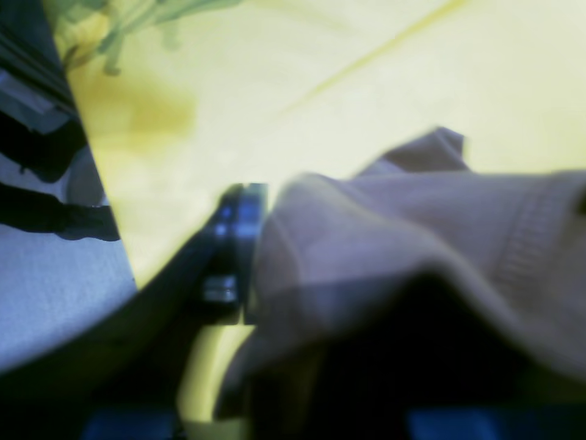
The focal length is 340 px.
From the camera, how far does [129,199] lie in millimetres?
233

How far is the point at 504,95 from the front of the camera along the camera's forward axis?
200mm

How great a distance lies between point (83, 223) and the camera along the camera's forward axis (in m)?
1.076

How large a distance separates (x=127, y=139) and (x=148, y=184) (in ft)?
0.146

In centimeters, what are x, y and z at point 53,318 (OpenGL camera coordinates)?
(-82.1, -33.8, -110.4)

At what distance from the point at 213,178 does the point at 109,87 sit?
13.1 centimetres

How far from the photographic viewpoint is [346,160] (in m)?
0.208

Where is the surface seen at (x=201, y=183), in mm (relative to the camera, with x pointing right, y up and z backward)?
(-62, 24, -224)

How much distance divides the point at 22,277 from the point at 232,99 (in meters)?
1.367

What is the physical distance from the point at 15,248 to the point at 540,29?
158.3 centimetres

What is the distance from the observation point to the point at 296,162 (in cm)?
21.4

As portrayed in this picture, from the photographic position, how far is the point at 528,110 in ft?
0.639

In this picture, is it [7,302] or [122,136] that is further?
[7,302]

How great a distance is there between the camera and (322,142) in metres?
0.214

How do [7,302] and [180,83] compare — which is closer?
[180,83]

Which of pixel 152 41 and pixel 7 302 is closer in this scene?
pixel 152 41

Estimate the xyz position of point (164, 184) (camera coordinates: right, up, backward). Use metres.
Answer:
(-0.090, 0.024, -0.230)

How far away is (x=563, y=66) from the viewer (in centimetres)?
19.9

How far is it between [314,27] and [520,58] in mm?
132

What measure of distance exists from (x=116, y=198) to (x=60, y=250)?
1.185 meters

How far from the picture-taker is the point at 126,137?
0.814 ft
